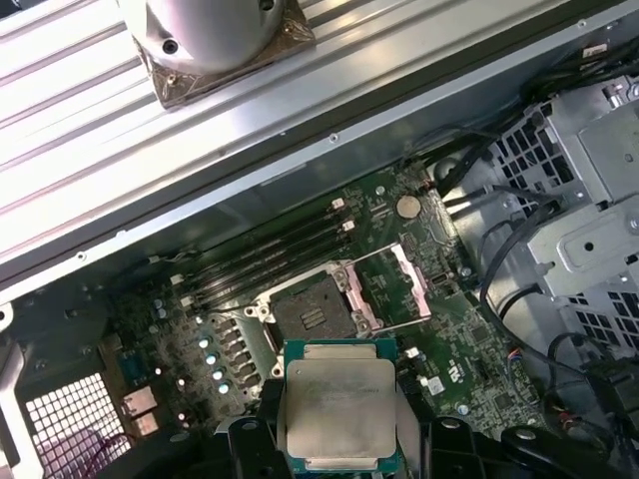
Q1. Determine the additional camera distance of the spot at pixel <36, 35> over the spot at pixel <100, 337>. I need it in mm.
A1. Around 94 mm, I think.

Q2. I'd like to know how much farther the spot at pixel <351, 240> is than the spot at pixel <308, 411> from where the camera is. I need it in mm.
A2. 185 mm.

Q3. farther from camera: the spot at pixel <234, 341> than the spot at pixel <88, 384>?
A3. yep

